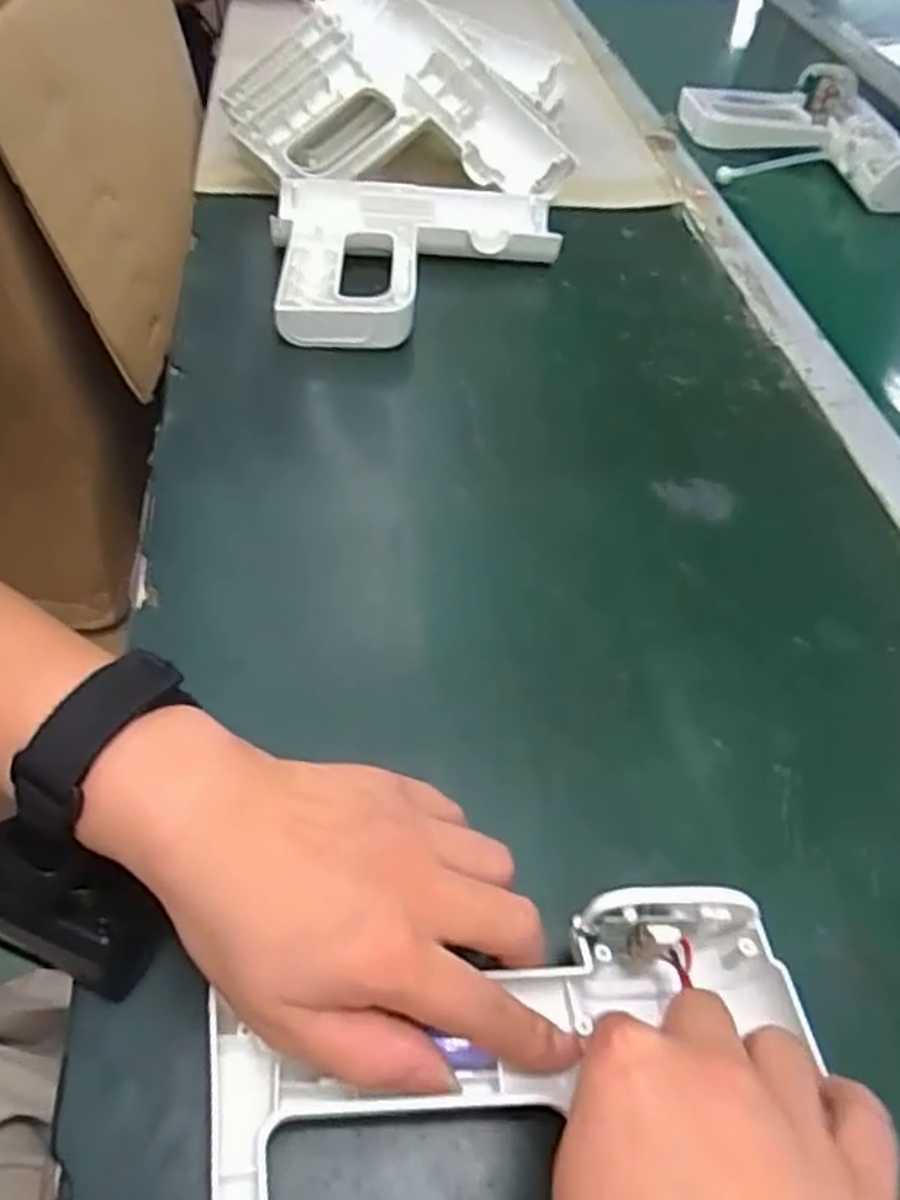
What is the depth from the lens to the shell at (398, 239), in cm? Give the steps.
Opposite edges: (272, 236), (561, 247)
True span across the line of sight ≈ 20.2 cm
Span in pixels = √((561 − 272)² + (247 − 236)²) = 289 px
Focal length ≈ 840 px
Depth = focal length × true span / span in pixels = 840 × 20.2 / 289 = 58.7 cm
